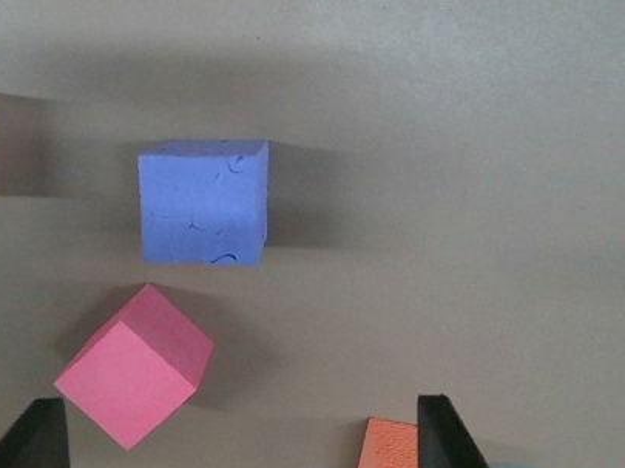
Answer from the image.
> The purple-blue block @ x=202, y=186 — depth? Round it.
31 centimeters
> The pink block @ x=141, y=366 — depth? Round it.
33 centimeters
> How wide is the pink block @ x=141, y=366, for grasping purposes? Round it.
8 centimeters
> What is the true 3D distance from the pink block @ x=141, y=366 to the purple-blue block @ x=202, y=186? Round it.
11 centimeters
